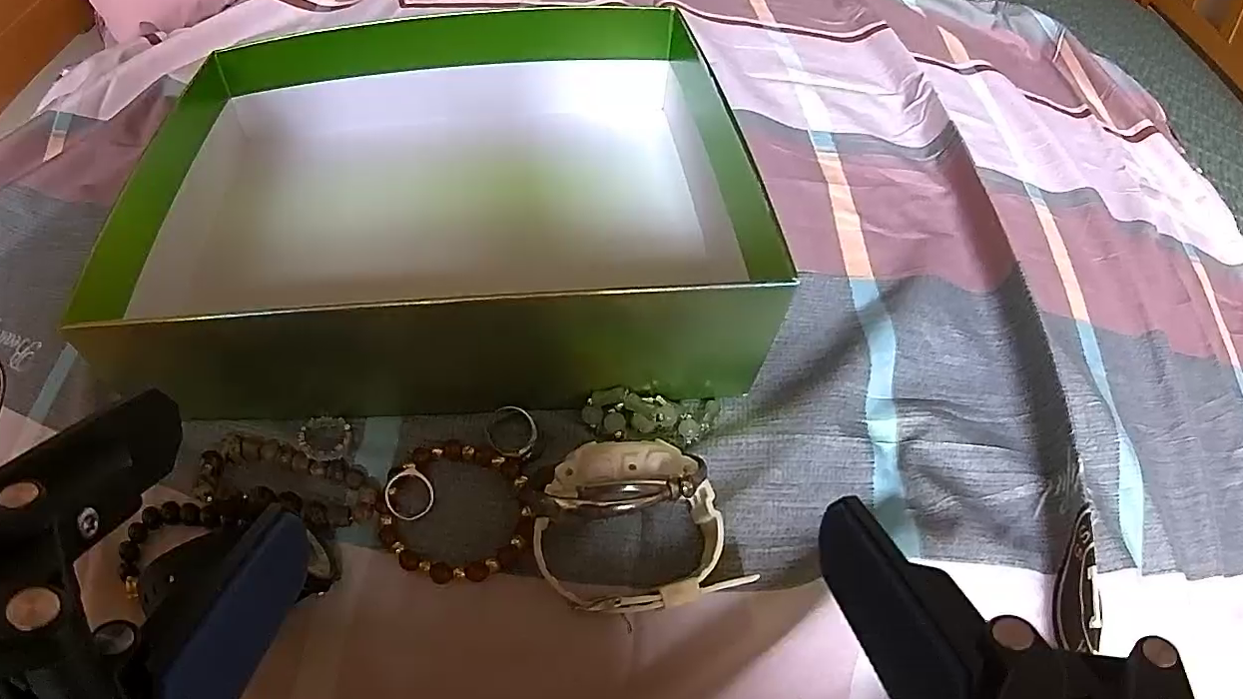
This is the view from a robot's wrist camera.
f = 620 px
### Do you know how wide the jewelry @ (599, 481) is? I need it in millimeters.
roughly 67 millimeters

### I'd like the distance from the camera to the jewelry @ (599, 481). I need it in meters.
The camera is 0.193 meters from the jewelry @ (599, 481).

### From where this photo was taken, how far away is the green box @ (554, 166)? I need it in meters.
0.328 meters or so.

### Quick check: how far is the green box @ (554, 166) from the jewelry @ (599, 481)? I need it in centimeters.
I'd say 19.4 centimeters.

